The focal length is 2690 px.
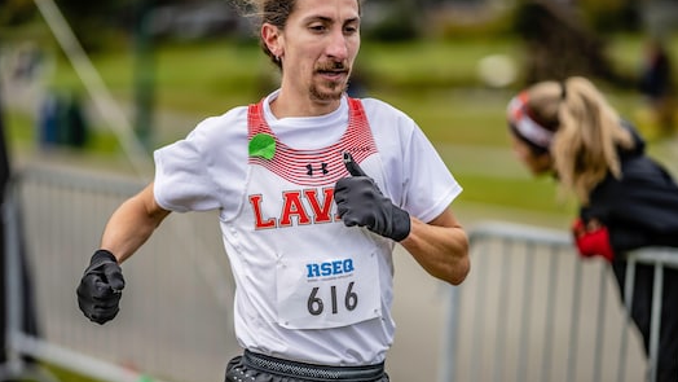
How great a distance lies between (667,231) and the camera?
9633 millimetres

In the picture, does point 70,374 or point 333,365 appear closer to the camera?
point 333,365

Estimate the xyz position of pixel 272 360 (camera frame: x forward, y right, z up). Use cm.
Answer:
(683, -17, -43)

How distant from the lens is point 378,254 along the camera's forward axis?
6.85 metres

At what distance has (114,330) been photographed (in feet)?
47.3

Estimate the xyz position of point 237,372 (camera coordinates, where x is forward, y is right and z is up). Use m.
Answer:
(6.96, -0.26, -0.47)

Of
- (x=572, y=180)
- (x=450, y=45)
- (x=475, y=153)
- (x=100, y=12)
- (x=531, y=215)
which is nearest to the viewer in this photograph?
(x=572, y=180)

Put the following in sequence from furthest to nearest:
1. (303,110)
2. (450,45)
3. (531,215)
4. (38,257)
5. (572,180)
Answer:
(450,45)
(531,215)
(38,257)
(572,180)
(303,110)

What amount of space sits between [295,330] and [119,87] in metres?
46.4

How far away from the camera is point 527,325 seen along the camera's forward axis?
1156cm

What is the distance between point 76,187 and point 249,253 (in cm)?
722

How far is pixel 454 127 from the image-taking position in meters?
49.0

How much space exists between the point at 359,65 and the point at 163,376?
3897 cm

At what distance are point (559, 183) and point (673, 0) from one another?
32545mm

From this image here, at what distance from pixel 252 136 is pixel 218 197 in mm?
230

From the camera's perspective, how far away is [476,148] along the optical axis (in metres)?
46.1

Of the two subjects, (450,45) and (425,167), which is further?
(450,45)

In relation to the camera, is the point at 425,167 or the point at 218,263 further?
the point at 218,263

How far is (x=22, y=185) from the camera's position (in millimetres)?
15023

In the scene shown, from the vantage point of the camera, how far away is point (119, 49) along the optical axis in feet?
146

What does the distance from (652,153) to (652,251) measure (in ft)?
94.8

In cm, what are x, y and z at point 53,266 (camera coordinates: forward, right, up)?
(1631, -173, -46)

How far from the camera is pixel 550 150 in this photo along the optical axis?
10.1 meters
